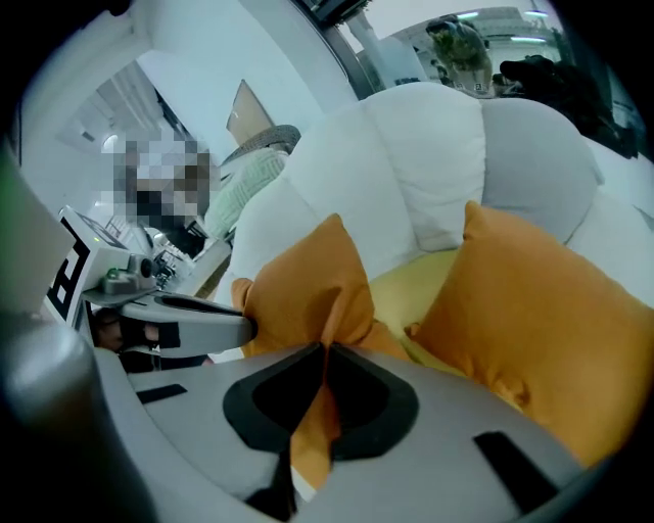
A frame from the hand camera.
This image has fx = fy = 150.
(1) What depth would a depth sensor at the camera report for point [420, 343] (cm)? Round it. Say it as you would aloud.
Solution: Seventeen centimetres.
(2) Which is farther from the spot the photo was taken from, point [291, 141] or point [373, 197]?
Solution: Point [291, 141].
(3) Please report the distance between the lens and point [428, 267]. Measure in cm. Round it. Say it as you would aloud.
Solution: Twenty-seven centimetres.
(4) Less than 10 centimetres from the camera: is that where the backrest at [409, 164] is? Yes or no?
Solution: No.
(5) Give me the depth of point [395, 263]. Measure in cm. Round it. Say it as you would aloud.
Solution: Thirty-one centimetres.
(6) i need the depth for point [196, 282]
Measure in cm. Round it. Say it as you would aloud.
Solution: One hundred eleven centimetres.
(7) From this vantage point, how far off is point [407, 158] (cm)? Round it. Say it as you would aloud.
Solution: Twenty-four centimetres.
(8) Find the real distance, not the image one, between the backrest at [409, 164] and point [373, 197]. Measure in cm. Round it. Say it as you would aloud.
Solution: Ten centimetres.
